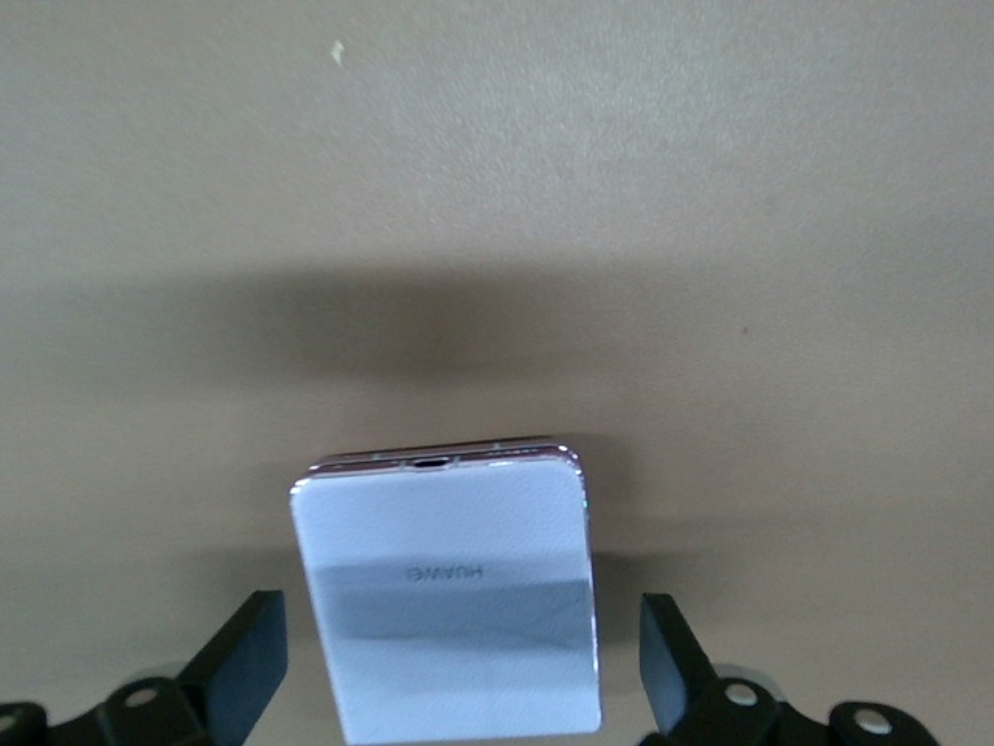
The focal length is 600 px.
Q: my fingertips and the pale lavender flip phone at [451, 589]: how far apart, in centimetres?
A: roughly 1.3 cm
